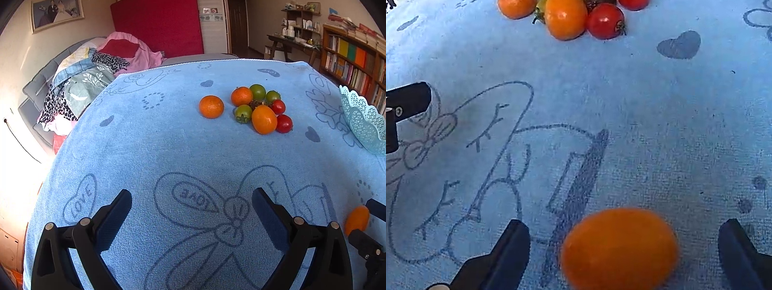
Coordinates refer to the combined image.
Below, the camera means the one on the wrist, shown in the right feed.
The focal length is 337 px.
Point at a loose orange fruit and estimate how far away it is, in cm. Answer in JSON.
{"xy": [620, 255], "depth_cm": 11.2}
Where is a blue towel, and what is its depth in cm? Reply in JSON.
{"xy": [680, 121], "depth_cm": 18.4}
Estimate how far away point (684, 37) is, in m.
0.240
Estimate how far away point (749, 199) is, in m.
0.144
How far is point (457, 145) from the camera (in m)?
0.203
